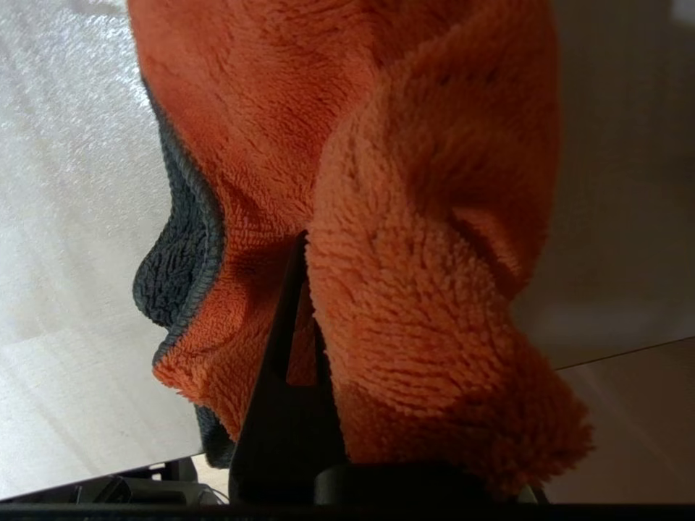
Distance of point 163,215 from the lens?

15.5 cm.

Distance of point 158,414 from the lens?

18.7 cm.

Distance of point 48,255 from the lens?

15.8 cm.

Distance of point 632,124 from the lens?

15.1 cm.

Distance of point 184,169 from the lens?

12.0 cm.

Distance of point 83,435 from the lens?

19.0 cm.

